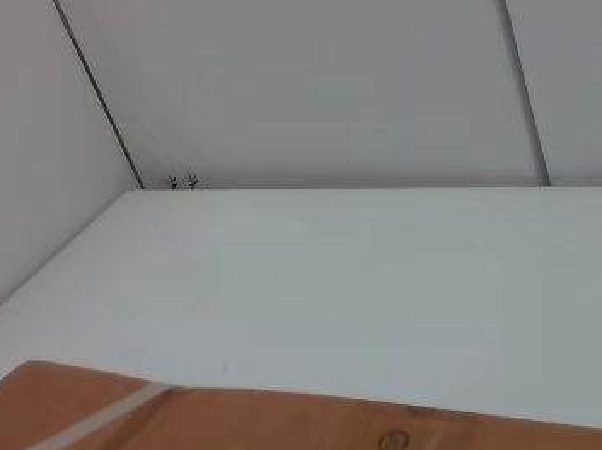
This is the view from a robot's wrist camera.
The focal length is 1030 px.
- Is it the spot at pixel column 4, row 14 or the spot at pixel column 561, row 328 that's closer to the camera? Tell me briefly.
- The spot at pixel column 561, row 328.
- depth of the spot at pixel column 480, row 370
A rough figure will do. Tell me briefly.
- The camera is 59 centimetres from the spot at pixel column 480, row 370.
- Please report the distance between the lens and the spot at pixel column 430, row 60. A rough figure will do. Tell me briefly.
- The spot at pixel column 430, row 60 sits about 75 centimetres away.
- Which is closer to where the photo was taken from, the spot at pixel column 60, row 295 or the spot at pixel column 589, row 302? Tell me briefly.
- The spot at pixel column 589, row 302 sits closer.
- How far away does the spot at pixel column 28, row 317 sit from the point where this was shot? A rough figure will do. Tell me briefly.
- Approximately 85 centimetres.
